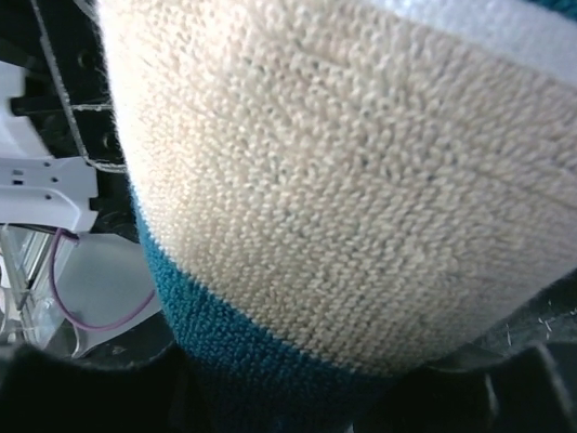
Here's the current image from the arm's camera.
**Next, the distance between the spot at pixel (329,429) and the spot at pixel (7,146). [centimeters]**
Looks like 29.2 cm.

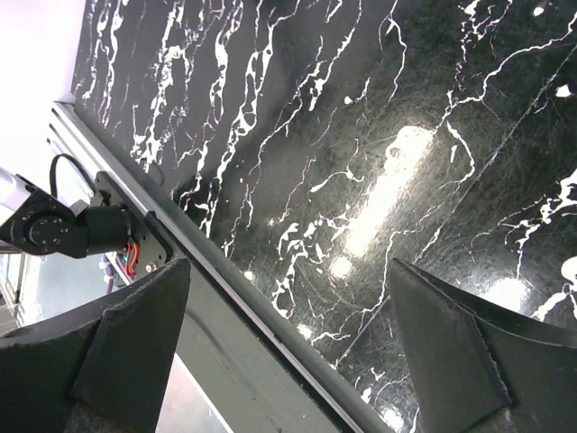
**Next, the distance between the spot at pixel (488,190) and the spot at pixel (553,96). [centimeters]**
Looks like 6.2 cm.

